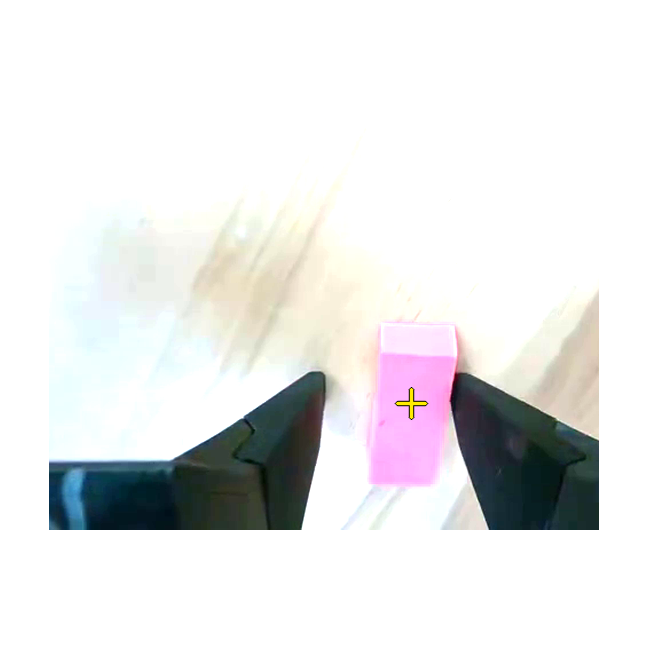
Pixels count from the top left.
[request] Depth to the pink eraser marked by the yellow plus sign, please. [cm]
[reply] 10.0 centimeters
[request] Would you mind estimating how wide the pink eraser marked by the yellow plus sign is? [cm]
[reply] 2.1 centimeters
